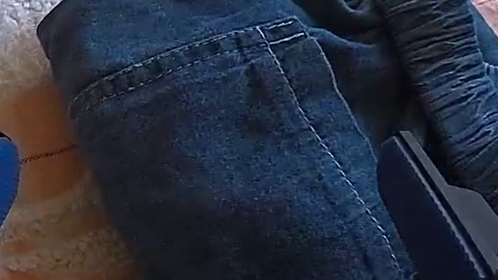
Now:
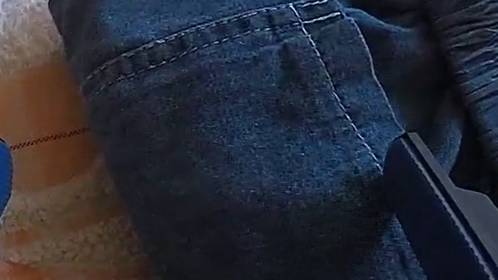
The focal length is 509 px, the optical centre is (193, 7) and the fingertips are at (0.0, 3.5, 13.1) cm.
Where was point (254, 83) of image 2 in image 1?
[223, 101]
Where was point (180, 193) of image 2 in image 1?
[159, 202]
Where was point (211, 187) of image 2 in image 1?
[186, 196]
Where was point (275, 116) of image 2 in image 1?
[244, 130]
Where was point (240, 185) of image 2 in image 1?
[212, 194]
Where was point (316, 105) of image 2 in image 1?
[281, 119]
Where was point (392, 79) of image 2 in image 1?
[355, 92]
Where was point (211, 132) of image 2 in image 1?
[185, 146]
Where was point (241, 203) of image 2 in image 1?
[214, 209]
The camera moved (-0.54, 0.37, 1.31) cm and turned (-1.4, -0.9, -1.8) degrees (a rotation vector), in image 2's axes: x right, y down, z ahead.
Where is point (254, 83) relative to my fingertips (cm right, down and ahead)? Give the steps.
Match in image 1: (223, 101)
Lens distortion: small
With the camera's turn undone = (223, 101) rotated by (1.4, 0.9, 1.8) degrees = (228, 89)
Shift in x = 228 - 254 = -26 px
Pixels from centre = 228 - 193 = 35 px
Depth = (focal length × move right - pixels from centre × move ahead) / shift = (509 × (-0.54) - 35 × 1.31) / (-26) = (-274.86 - 45.85) / (-26) = -320.71 / (-26) = 12.3 cm
Right of the camera = (x - centre x) × depth / focal length = (254 - 193) × 12.3 / 509 = 1.5 cm
Down from the camera = (y - centre y) × depth / focal length = (83 - 7) × 12.3 / 509 = 1.8 cm
Offset = (right, down, depth) - fingertips = (1.5, 1.8, 12.3) - (0.0, 3.5, 13.1) = (1.5, -1.7, -0.8) cm
Between the fingers? maybe
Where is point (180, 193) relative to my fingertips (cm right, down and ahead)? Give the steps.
Match in image 1: (159, 202)
Lens distortion: large, but it mostly cancels out here
With the camera's turn undone = (159, 202) rotated by (1.4, 0.9, 1.8) degrees = (161, 187)
Shift in x = 161 - 180 = -19 px
Pixels from centre = 161 - 193 = -32 px
Depth = (focal length × move right - pixels from centre × move ahead) / shift = (509 × (-0.54) - (-32) × 1.31) / (-19) = (-274.86 - (-41.92)) / (-19) = -232.94 / (-19) = 12.3 cm
Right of the camera ≈ -0.3 cm
Down from the camera ≈ 4.7 cm
Offset = (right, down, depth) - fingertips = (-0.3, 4.7, 12.3) - (0.0, 3.5, 13.1) = (-0.3, 1.2, -0.8) cm
Between the fingers? maybe
